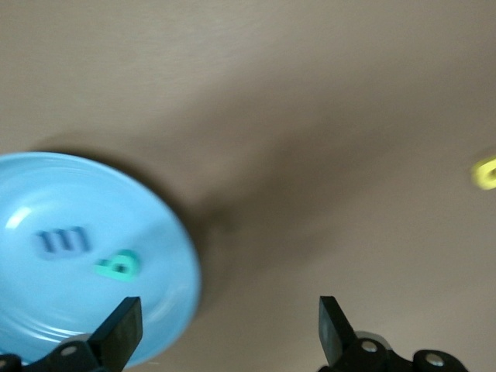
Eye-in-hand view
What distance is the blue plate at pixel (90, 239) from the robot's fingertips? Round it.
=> 14cm
